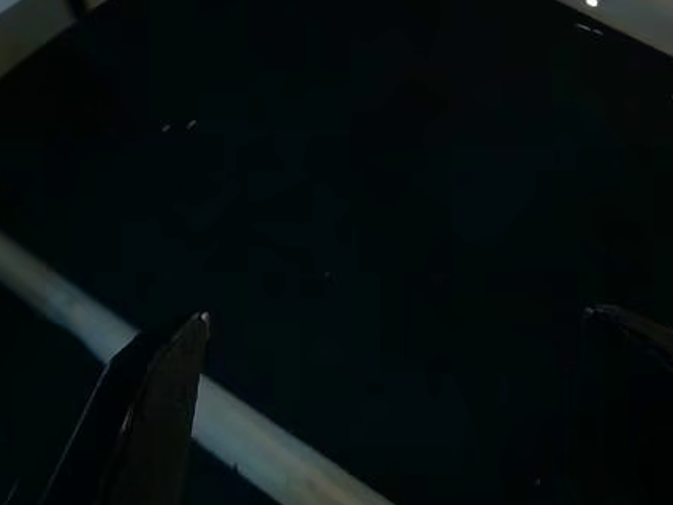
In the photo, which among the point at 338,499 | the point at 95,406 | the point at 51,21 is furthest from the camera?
the point at 51,21

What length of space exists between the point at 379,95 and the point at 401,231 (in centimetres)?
23.7

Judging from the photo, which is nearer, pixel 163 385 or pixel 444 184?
pixel 163 385

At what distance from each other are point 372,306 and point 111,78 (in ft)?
1.704

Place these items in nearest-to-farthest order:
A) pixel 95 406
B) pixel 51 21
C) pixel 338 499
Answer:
1. pixel 95 406
2. pixel 338 499
3. pixel 51 21

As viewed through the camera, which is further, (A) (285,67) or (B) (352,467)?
(A) (285,67)

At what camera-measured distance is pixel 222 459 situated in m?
0.717

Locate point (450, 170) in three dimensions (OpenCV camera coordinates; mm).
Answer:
(162, -117, 913)

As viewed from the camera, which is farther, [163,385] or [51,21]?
[51,21]

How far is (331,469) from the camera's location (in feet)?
2.354

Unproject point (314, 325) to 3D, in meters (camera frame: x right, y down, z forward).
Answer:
(-0.026, 0.088, 0.794)

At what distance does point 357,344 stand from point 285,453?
15.1 centimetres

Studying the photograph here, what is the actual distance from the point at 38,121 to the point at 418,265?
1.858ft

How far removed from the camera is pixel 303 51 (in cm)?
100.7

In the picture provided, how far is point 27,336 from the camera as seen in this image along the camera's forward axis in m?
0.772

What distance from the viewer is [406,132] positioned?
3.089 ft

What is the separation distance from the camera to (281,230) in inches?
33.63

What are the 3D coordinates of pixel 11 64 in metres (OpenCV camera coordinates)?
(-0.475, -0.277, 0.953)

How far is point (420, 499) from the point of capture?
27.84 inches

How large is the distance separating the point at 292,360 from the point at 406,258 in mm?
199

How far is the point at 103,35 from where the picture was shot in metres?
0.997

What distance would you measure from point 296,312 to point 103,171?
13.12 inches

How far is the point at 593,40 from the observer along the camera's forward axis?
1069 millimetres
